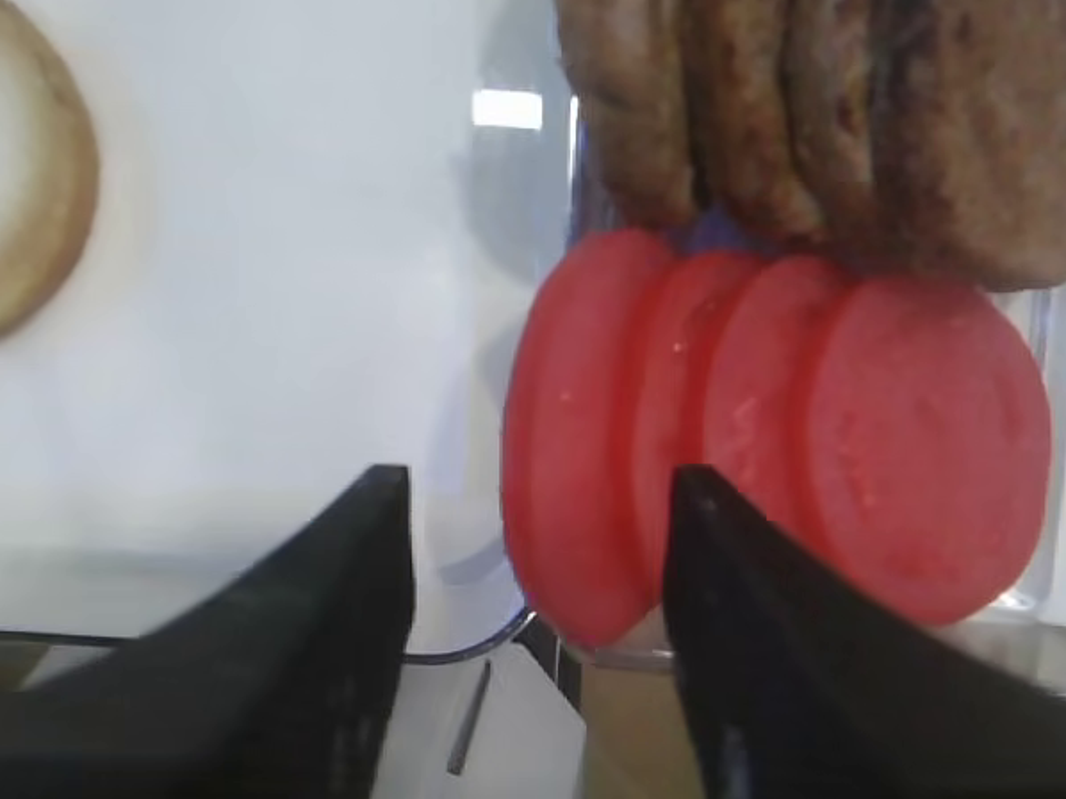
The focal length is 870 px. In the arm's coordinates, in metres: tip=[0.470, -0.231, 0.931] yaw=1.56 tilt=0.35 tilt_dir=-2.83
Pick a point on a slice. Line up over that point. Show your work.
Slice: pixel (571, 548)
Going straight down, the gripper lands at: (558, 487)
Gap right in the picture ≈ 0.002 m
Gap up in the picture ≈ -0.013 m
Picture right, in the arm's axes = (cos(yaw), sin(yaw)) = (cos(1.56), sin(1.56)) = (0.011, 1.000)
Picture up, in the arm's axes = (-sin(yaw), cos(yaw)) = (-1.000, 0.011)
Move = gap right * picture right + gap up * picture up = 0.002 * (0.011, 1.000) + (-0.013) * (-1.000, 0.011) = (0.013, 0.002) m
Goal = tip + move = (0.470, -0.231) + (0.013, 0.002) = (0.483, -0.229) m
Length of the move = sqrt(0.013^2 + 0.002^2) = 0.013 m
Lined up before the move (within 0.02 m)? 0.013 < 0.02, so yes
